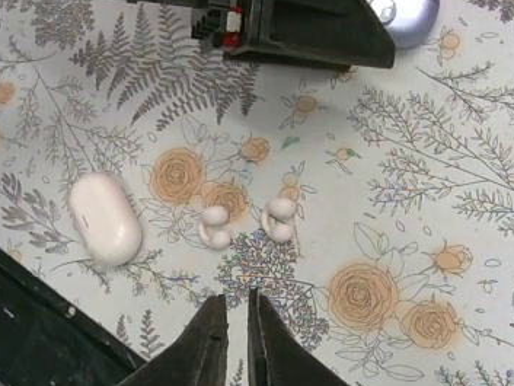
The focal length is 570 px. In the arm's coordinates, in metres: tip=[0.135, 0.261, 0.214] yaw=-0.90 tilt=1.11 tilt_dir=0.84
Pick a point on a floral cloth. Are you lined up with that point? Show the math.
Floral cloth: at (498, 193)
Spot straight below the gripper: (354, 338)
Error right in the picture: about 0.085 m
Error up in the picture: about 0.080 m
Picture right, in the arm's axes = (cos(yaw), sin(yaw)) = (cos(-0.90), sin(-0.90)) = (0.622, -0.783)
Picture up, in the arm's axes = (-sin(yaw), cos(yaw)) = (0.783, 0.622)
Move = error right * picture right + error up * picture up = 0.085 * (0.622, -0.783) + 0.080 * (0.783, 0.622) = (0.116, -0.017) m
Target = tip + move = (0.135, 0.261) + (0.116, -0.017) = (0.251, 0.244) m
Distance to move = sqrt(0.116^2 + (-0.017)^2) = 0.117 m
Lined up (within 0.02 m)? 0.117 >= 0.02, so no
